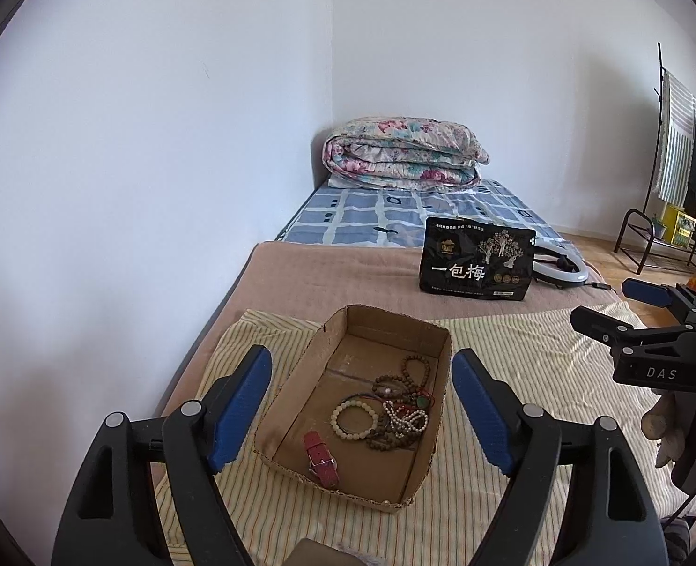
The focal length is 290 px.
Is the box at pixel <422, 461> further back in the scene than the point at <203, 274>? Yes or no?
Answer:
No
Please report the distance between the lens and the point at <277, 443>.
Answer:
29.6 cm
How far back from the lens is the point at <417, 114>?
Answer:
143.0 cm
Is the point at <348, 69> or the point at <310, 288> the nearer one?
Answer:
The point at <310, 288>
If I'm looking through this camera, how far away is the point at <281, 328>?
Answer:
47.8 cm
How far does the camera sit from the point at <490, 138>?
Answer:
144.1 cm
what's the real distance the point at <310, 288> to the box at pixel <422, 461>
Answer:
40.0 cm
How long would a straight line from the point at <490, 138> to the point at <203, 274> be?
Answer:
171.1 cm
